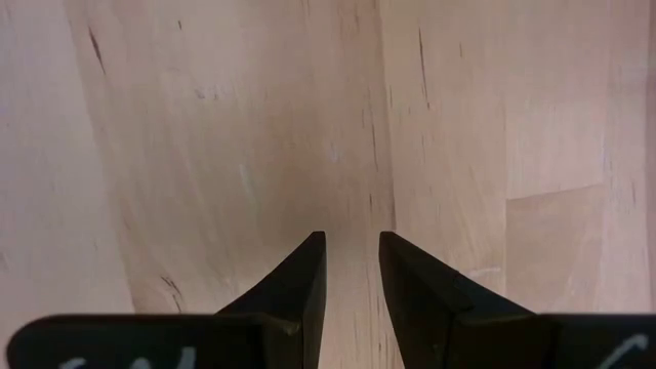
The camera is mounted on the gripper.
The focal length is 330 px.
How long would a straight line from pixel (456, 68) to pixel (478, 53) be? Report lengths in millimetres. I'd say 10 millimetres.
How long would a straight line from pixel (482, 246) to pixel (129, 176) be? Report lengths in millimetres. I'd say 127 millimetres.
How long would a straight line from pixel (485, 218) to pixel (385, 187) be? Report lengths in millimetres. I'd say 43 millimetres.
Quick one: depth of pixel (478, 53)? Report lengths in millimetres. 117 millimetres or so.
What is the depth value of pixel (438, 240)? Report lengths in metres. Roughly 0.126 metres from the viewpoint.
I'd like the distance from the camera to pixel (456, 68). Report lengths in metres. That's 0.117 metres.
